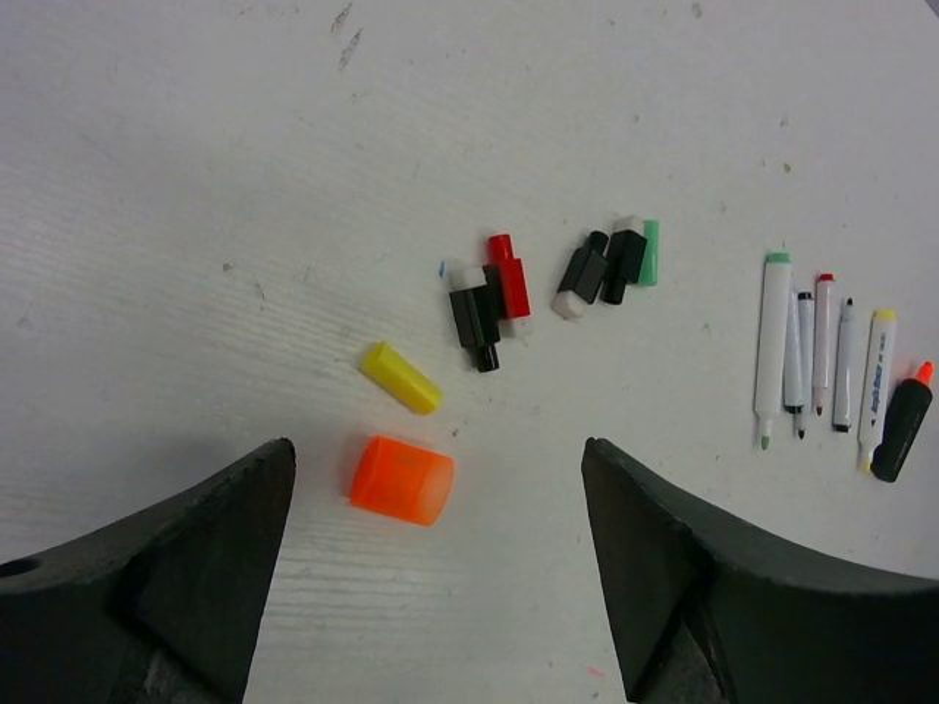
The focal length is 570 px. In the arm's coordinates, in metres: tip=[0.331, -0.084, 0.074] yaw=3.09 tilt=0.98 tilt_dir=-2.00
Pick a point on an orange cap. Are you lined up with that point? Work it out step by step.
Orange cap: pixel (402, 480)
Going straight down, the gripper lands at: (365, 430)
Offset right in the picture ≈ 0.009 m
Offset up in the picture ≈ -0.016 m
Picture right, in the arm's axes = (cos(yaw), sin(yaw)) = (cos(3.09), sin(3.09)) = (-0.999, 0.052)
Picture up, in the arm's axes = (-sin(yaw), cos(yaw)) = (-0.052, -0.999)
Move = offset right × picture right + offset up × picture up = 0.009 × (-0.999, 0.052) + (-0.016) × (-0.052, -0.999) = (-0.008, 0.016) m
Target = tip + move = (0.331, -0.084) + (-0.008, 0.016) = (0.323, -0.068) m
Distance to move = √((-0.008)² + 0.016²) = 0.018 m
Lined up (within 0.02 m)? 0.018 < 0.02, so yes
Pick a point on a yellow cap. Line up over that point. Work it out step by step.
Yellow cap: pixel (386, 367)
Going straight down, the gripper lands at: (365, 430)
Offset right in the picture ≈ 0.005 m
Offset up in the picture ≈ 0.023 m
Picture right, in the arm's axes = (cos(yaw), sin(yaw)) = (cos(3.09), sin(3.09)) = (-0.999, 0.052)
Picture up, in the arm's axes = (-sin(yaw), cos(yaw)) = (-0.052, -0.999)
Move = offset right × picture right + offset up × picture up = 0.005 × (-0.999, 0.052) + 0.023 × (-0.052, -0.999) = (-0.006, -0.023) m
Target = tip + move = (0.331, -0.084) + (-0.006, -0.023) = (0.325, -0.107) m
Distance to move = √((-0.006)² + (-0.023)²) = 0.024 m
Lined up before the move (within 0.02 m)? 0.024 ≥ 0.02, so no
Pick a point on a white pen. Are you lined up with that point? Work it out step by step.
White pen: pixel (885, 319)
Going straight down, the gripper lands at: (365, 430)
Offset right in the picture ≈ 0.368 m
Offset up in the picture ≈ 0.061 m
Picture right, in the arm's axes = (cos(yaw), sin(yaw)) = (cos(3.09), sin(3.09)) = (-0.999, 0.052)
Picture up, in the arm's axes = (-sin(yaw), cos(yaw)) = (-0.052, -0.999)
Move = offset right × picture right + offset up × picture up = 0.368 × (-0.999, 0.052) + 0.061 × (-0.052, -0.999) = (-0.371, -0.042) m
Target = tip + move = (0.331, -0.084) + (-0.371, -0.042) = (-0.040, -0.126) m
Distance to move = √((-0.371)² + (-0.042)²) = 0.373 m
Lined up (within 0.02 m)? 0.373 ≥ 0.02, so no
